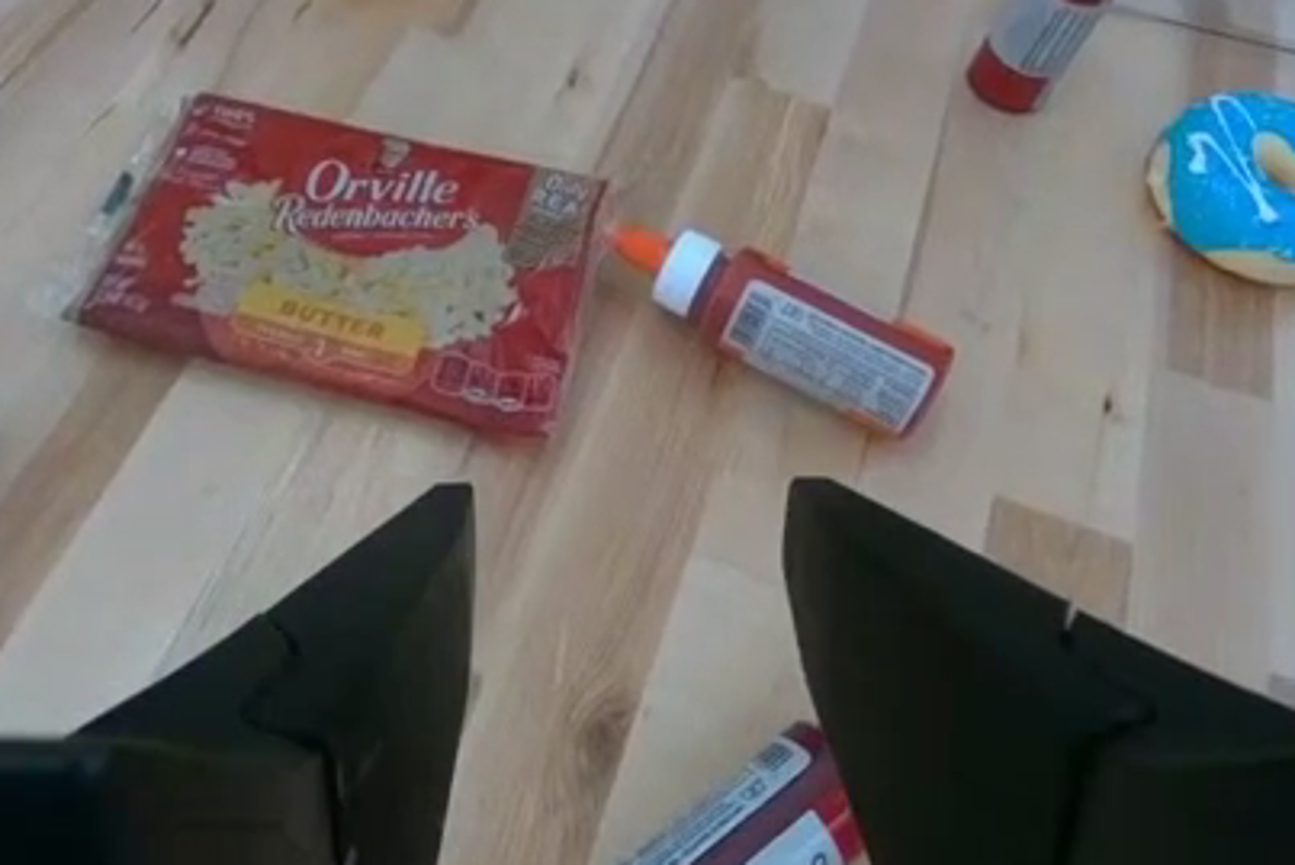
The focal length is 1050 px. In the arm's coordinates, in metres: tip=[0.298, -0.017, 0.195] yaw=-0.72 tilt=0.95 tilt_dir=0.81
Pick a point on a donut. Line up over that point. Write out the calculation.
Donut: pixel (1264, 175)
Spot straight below the gripper: (540, 849)
Error right in the picture ~ 0.269 m
Error up in the picture ~ 0.227 m
Picture right, in the arm's axes = (cos(yaw), sin(yaw)) = (cos(-0.72), sin(-0.72)) = (0.752, -0.659)
Picture up, in the arm's axes = (-sin(yaw), cos(yaw)) = (0.659, 0.752)
Move = error right * picture right + error up * picture up = 0.269 * (0.752, -0.659) + 0.227 * (0.659, 0.752) = (0.352, -0.007) m
New position = tip + move = (0.298, -0.017) + (0.352, -0.007) = (0.650, -0.024) m
Length of the move = sqrt(0.352**2 + (-0.007)**2) = 0.352 m
Lined up already (within 0.02 m)? 0.352 >= 0.02, so no
